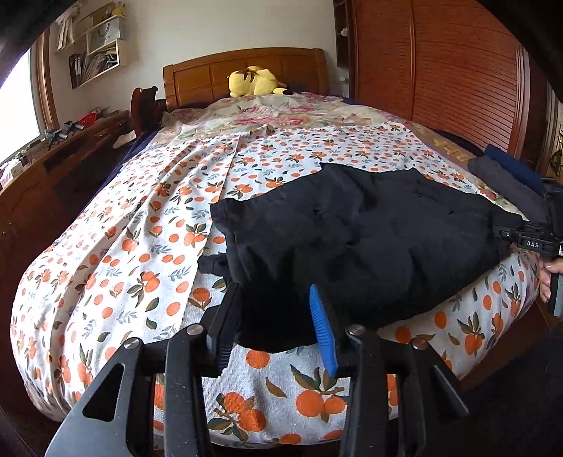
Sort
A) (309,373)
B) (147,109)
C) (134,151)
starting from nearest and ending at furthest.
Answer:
(309,373) → (134,151) → (147,109)

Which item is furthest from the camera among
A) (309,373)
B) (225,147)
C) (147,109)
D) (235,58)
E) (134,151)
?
(235,58)

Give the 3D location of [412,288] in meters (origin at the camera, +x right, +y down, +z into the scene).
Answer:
(0.109, 0.042, 0.145)

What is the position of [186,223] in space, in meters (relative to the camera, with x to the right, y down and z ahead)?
(-0.147, -0.021, 0.336)

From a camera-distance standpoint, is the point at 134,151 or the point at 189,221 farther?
the point at 134,151

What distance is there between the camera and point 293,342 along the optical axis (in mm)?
139

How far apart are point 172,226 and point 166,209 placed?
63 millimetres

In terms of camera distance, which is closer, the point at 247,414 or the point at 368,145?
the point at 247,414

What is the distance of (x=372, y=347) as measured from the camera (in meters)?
0.06

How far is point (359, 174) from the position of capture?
1.177 ft

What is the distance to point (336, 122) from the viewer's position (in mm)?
808

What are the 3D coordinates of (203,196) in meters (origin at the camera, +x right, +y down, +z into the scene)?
(-0.141, -0.078, 0.403)

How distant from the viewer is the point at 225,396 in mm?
137

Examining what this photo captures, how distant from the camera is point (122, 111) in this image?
1289mm

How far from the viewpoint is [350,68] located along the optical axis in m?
1.26

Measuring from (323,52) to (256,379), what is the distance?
7.262 feet

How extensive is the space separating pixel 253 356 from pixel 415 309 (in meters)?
0.14

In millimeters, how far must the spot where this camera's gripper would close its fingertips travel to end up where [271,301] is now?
9

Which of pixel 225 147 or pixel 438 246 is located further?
pixel 225 147

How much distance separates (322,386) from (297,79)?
1989 mm

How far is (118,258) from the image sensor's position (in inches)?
11.33

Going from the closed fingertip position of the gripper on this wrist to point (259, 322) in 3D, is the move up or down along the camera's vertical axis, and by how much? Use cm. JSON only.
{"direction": "down", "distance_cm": 2.1}

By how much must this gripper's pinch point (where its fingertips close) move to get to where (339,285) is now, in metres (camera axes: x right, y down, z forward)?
(0.045, 0.000, 0.015)

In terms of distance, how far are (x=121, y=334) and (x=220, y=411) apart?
13.9 cm

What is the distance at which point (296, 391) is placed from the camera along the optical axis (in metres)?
0.14

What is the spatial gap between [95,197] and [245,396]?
0.70 m

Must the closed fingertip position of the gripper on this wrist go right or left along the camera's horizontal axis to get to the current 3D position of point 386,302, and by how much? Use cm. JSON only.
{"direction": "right", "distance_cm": 8.1}
